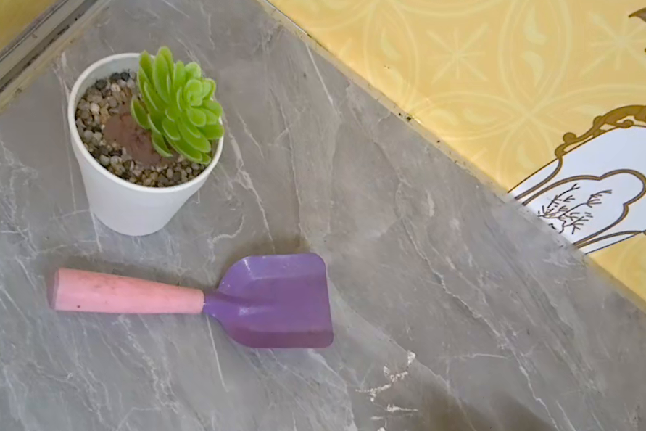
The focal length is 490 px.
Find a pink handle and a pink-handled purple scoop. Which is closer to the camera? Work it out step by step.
Pink handle: at (80, 291), depth ≈ 30.4 cm
Pink-handled purple scoop: at (268, 303), depth ≈ 36.8 cm
Compare the depths: 30.4 < 36.8
Closer to the camera: pink handle
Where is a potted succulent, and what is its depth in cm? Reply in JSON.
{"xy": [143, 107], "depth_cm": 27.0}
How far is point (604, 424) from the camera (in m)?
0.475
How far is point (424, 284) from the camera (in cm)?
45.0
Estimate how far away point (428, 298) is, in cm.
44.6
